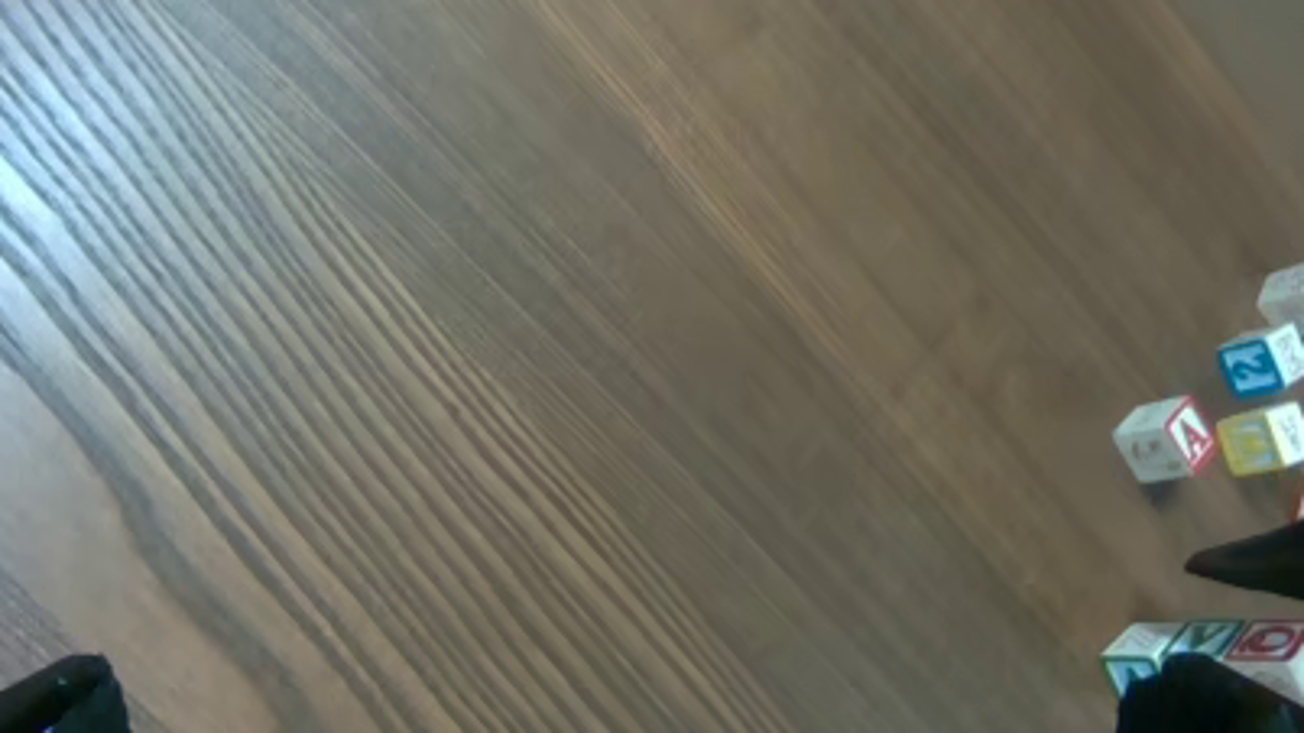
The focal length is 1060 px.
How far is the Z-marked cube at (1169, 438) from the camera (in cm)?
49.4
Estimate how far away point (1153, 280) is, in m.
0.566
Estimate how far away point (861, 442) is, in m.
0.448
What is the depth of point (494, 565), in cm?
36.2
